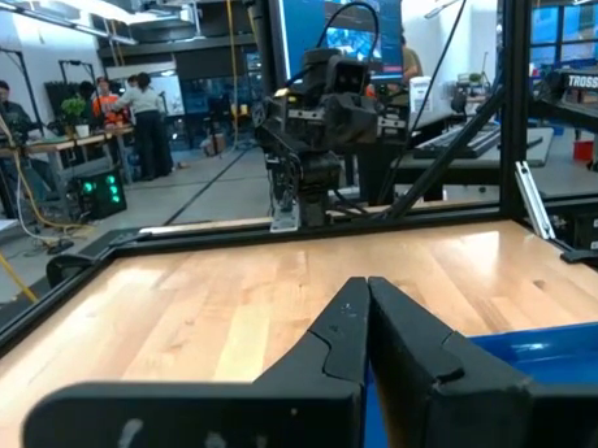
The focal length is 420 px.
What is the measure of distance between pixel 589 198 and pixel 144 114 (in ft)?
17.80

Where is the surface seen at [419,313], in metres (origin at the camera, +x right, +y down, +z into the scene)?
(0.024, 0.018, 0.081)

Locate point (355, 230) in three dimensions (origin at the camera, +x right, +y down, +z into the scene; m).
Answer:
(0.105, 0.012, 0.770)

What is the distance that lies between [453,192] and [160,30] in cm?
559.1

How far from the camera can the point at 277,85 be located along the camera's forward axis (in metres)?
1.10

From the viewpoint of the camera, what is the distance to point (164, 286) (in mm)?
649

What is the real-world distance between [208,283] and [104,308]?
0.470 feet

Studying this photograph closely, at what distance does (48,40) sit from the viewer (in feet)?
17.49

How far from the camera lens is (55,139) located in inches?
186.82

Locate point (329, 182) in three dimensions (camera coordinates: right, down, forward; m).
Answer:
(0.056, -0.075, 0.757)

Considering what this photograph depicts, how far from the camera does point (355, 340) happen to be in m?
0.07

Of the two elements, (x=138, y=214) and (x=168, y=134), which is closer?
(x=138, y=214)

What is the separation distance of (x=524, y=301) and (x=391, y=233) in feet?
1.00

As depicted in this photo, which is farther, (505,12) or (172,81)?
(172,81)

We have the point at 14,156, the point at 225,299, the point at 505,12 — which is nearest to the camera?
the point at 225,299

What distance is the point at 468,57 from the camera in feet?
15.38

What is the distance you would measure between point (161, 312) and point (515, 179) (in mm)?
620

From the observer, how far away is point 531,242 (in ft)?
2.11

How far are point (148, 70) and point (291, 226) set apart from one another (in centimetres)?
555.2

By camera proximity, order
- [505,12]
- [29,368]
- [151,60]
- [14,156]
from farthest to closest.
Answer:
[151,60], [14,156], [505,12], [29,368]

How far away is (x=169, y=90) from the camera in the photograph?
18.655 ft

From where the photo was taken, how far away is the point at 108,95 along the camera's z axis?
5.34 m

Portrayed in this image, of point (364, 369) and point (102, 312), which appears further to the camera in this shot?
point (102, 312)
